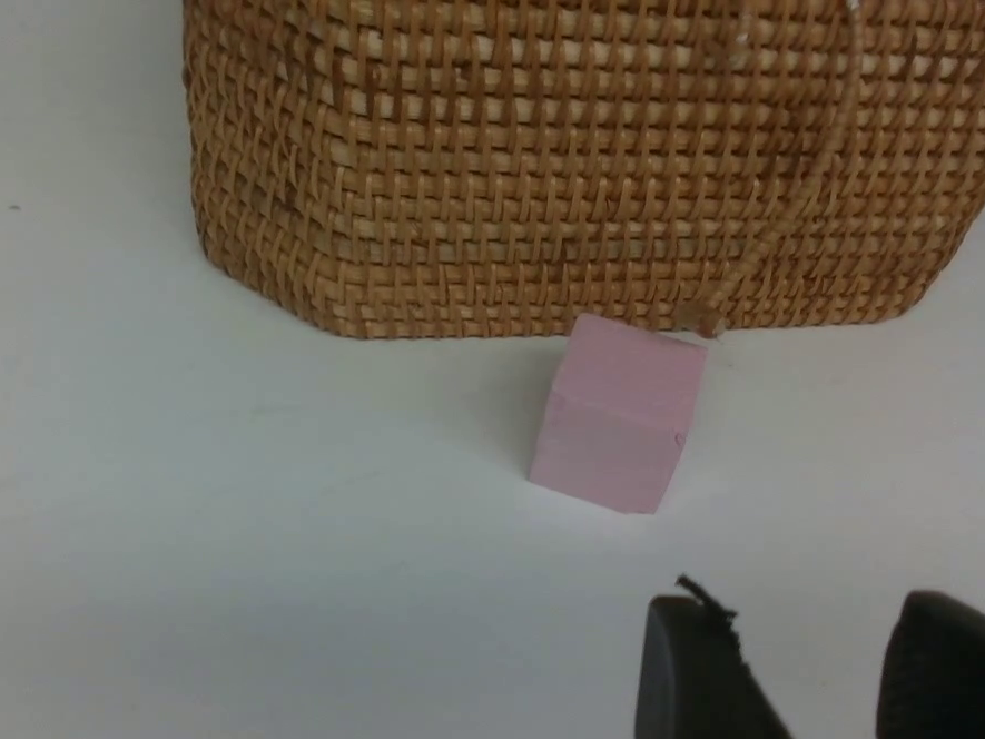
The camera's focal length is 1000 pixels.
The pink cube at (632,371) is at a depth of 9.9 inches.
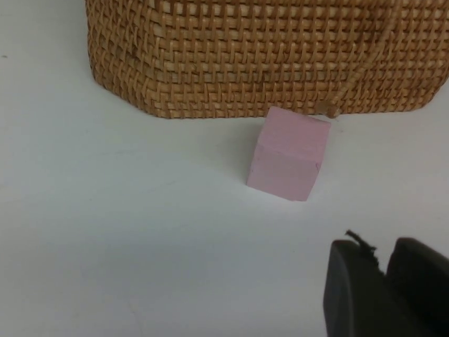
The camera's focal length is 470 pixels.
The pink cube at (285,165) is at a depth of 9.8 inches.
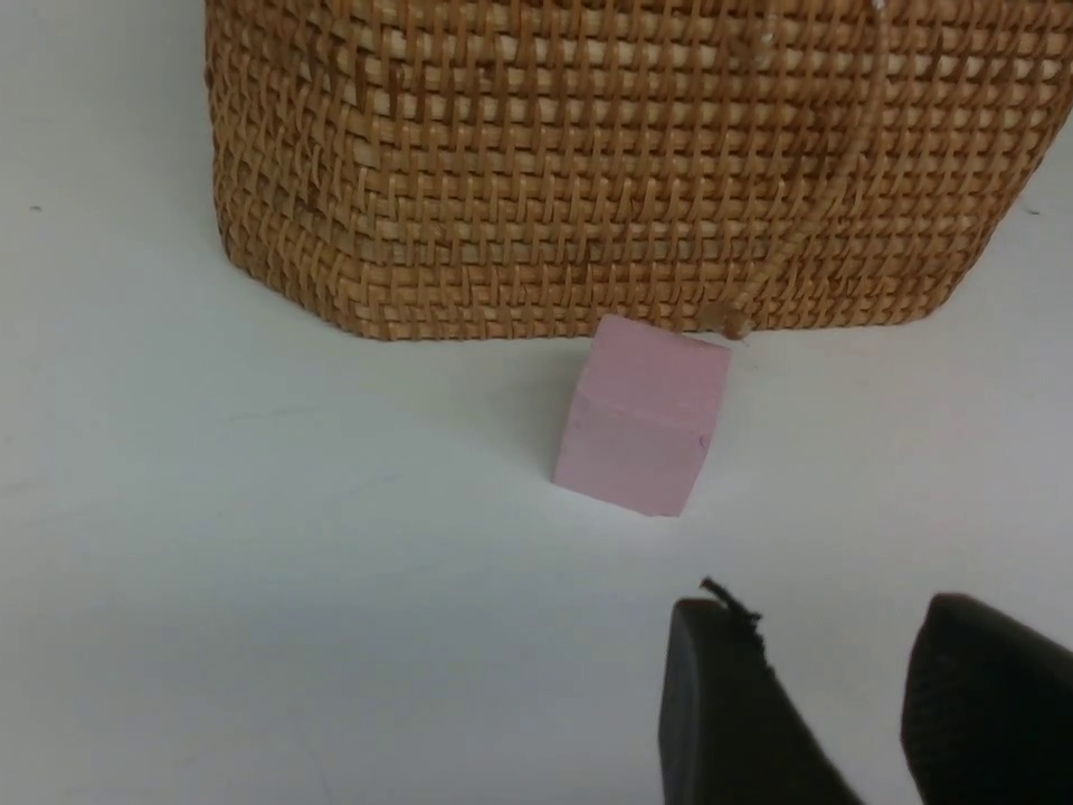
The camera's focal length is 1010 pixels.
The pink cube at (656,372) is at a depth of 9.9 inches.
